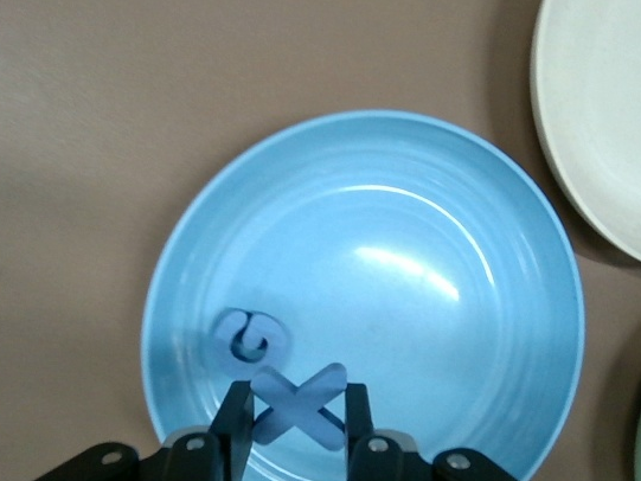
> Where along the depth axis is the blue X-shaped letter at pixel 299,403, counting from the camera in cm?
Around 14.3 cm
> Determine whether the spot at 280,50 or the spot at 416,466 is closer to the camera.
The spot at 416,466
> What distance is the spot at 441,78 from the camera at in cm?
Around 22.3 cm
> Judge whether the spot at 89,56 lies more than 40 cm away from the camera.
No
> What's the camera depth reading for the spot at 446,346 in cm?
Around 22.4 cm
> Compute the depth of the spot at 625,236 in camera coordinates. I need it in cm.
Around 22.6 cm
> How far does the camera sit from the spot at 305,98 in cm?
Around 21.2 cm
